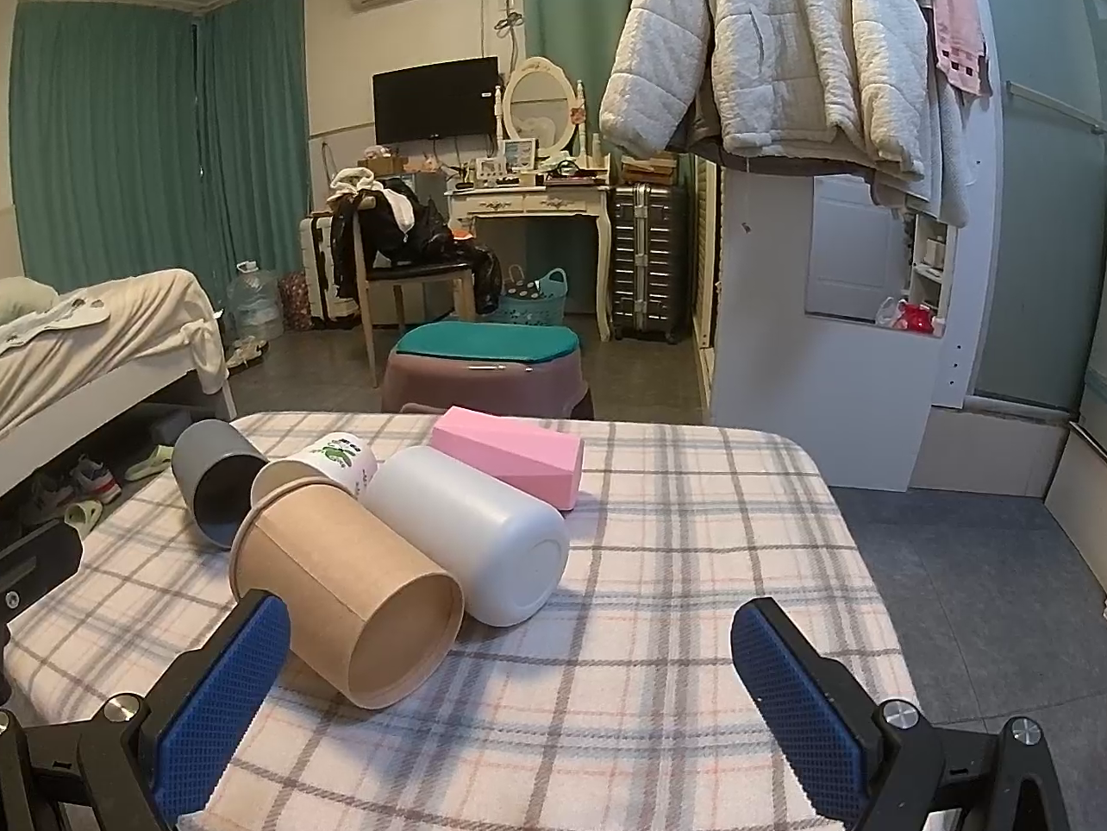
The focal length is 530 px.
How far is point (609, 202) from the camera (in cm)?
212.0
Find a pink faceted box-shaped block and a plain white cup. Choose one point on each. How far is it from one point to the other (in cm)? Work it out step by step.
Pink faceted box-shaped block: at (539, 461), depth: about 33.9 cm
Plain white cup: at (491, 535), depth: about 24.4 cm
Offset across the image: about 4.1 cm
Depth offset = 33.9 - 24.4 = 9.5 cm
Distance = sqrt(offset across the image^2 + depth offset^2) = sqrt(4.1^2 + 9.5^2) = 10.3 cm
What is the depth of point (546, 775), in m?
0.190
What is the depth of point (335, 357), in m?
2.388
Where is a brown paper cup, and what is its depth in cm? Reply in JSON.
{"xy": [376, 613], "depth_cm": 19.3}
